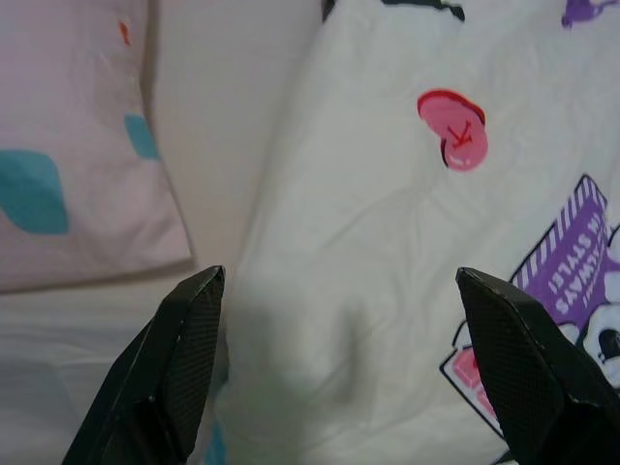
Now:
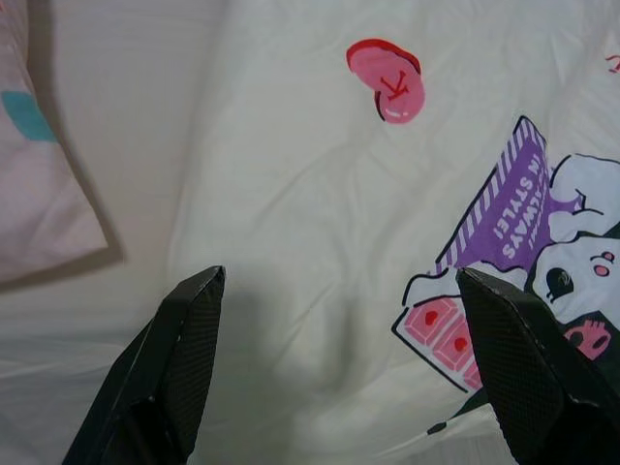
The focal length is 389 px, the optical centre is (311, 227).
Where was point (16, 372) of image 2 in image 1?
[88, 360]
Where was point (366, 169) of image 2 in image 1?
[428, 211]
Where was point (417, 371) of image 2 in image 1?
[459, 413]
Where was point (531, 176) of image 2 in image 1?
[590, 235]
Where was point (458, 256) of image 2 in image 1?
hidden
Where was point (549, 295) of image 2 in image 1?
[601, 356]
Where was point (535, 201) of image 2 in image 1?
[592, 260]
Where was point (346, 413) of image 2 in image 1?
[385, 444]
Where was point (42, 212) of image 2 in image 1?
[141, 221]
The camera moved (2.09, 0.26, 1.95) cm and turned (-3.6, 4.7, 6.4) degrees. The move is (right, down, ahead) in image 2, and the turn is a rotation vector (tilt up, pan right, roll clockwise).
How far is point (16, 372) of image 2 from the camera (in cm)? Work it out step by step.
In image 1: (88, 360)
Lens distortion: small
With the camera's turn undone = (88, 360) rotated by (3.6, -4.7, -6.4) degrees = (65, 365)
Disparity in x = 65 - 16 = 49 px
Pixels from centre = 65 - 311 = -246 px
Depth = (focal length · move right - pixels from centre · move ahead) / disparity = (389 · 2.09 - (-246) · 1.95) / 49 = (813.01 - (-479.7)) / 49 = 1292.71 / 49 = 26.4 cm
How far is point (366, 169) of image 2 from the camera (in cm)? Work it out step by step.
In image 1: (428, 211)
Lens distortion: small
With the camera's turn undone = (428, 211) rotated by (3.6, -4.7, -6.4) degrees = (391, 176)
Disparity in x = 391 - 366 = 25 px
Pixels from centre = 391 - 311 = 80 px
Depth = (focal length · move right - pixels from centre · move ahead) / disparity = (389 · 2.09 - 80 · 1.95) / 25 = (813.01 - 156) / 25 = 657.01 / 25 = 26.3 cm
